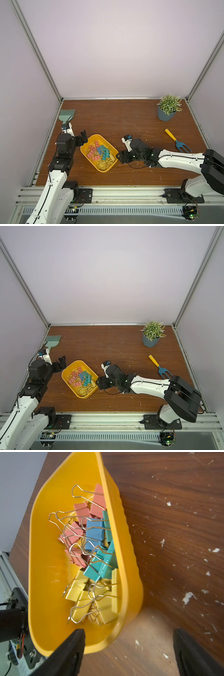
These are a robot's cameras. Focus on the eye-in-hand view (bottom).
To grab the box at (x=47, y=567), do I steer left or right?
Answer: Left
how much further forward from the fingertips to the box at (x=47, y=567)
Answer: 13 cm
